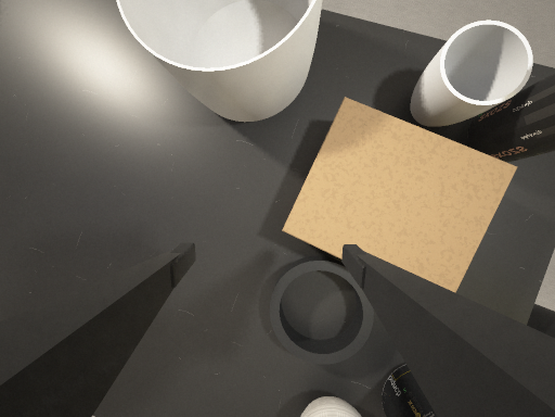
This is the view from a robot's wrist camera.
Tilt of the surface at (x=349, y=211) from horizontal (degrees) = 0
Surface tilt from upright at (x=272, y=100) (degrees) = 5
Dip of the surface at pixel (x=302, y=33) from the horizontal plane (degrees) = 90
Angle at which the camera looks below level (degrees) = 84
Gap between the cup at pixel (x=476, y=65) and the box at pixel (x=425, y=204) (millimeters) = 20
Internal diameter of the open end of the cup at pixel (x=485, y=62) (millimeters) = 55
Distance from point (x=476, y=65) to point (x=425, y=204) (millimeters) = 130
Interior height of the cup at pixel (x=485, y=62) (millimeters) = 59
